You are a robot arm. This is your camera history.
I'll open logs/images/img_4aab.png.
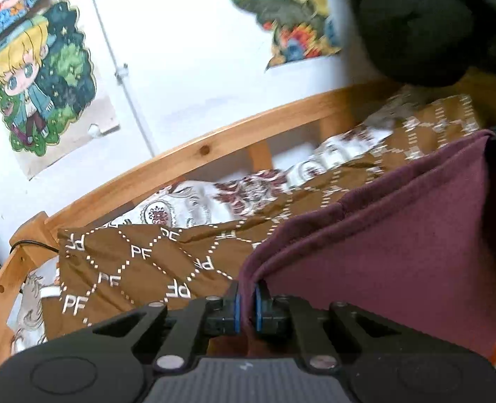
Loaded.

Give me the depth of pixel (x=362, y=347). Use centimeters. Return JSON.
{"result_cm": 5.9}
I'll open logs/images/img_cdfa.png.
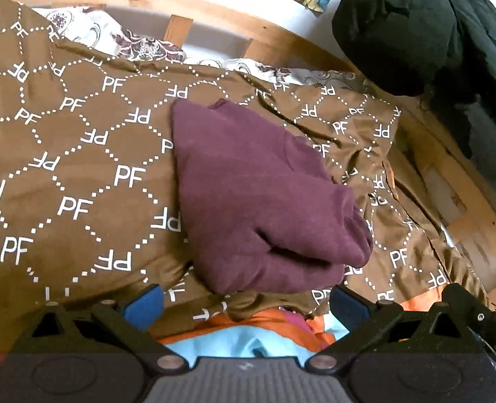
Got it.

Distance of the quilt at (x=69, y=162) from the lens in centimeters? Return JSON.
{"result_cm": 23.5}
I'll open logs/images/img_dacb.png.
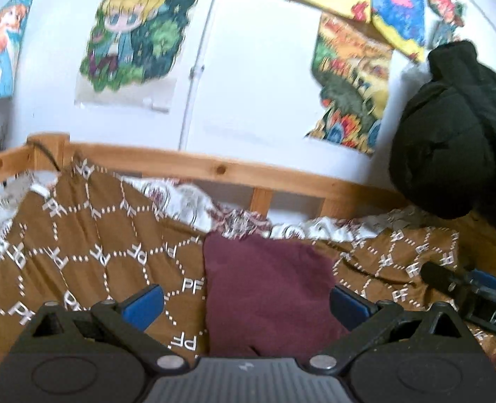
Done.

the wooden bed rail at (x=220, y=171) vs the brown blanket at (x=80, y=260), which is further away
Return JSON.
{"result": "wooden bed rail"}
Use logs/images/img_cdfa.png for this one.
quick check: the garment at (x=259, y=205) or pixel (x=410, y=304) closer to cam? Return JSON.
{"result": "garment at (x=259, y=205)"}
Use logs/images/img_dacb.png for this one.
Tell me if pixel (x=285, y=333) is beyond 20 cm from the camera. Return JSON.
{"result": true}
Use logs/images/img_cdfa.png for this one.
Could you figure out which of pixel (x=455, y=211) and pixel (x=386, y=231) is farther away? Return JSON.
{"result": "pixel (x=455, y=211)"}
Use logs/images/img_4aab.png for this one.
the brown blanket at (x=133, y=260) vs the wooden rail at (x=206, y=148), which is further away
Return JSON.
{"result": "wooden rail"}
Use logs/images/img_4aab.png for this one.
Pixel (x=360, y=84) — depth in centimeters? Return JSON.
{"result_cm": 57.3}
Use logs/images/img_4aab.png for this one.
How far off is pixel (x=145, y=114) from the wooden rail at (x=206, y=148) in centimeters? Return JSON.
{"result_cm": 15.6}
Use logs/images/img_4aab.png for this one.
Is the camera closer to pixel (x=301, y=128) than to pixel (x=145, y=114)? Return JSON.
{"result": false}
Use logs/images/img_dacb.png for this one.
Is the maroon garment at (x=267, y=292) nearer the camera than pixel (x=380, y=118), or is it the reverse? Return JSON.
{"result": "maroon garment at (x=267, y=292)"}
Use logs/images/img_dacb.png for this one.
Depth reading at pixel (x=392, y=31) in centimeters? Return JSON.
{"result_cm": 58.7}
